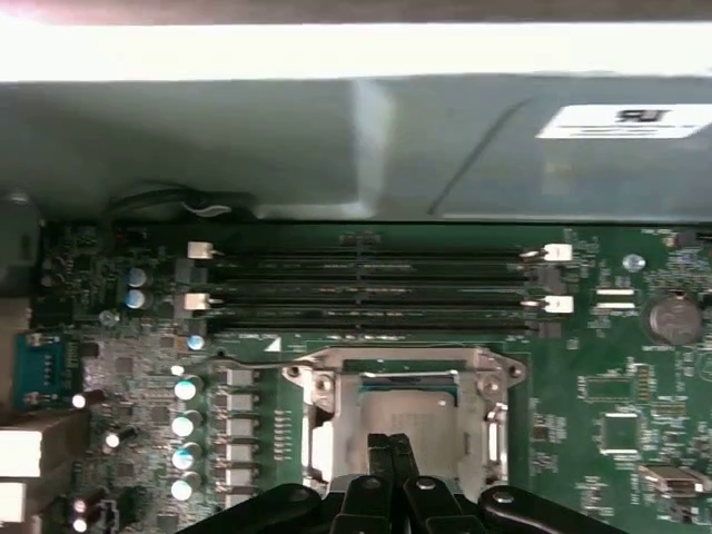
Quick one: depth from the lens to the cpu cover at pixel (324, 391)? Roughly 181 millimeters.
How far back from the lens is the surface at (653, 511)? I'd estimate 184 millimeters.
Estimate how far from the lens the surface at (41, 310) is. Maybe 177 millimeters.
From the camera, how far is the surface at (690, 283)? The depth is 189 millimeters.
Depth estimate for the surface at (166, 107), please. Looks like 90 millimeters.
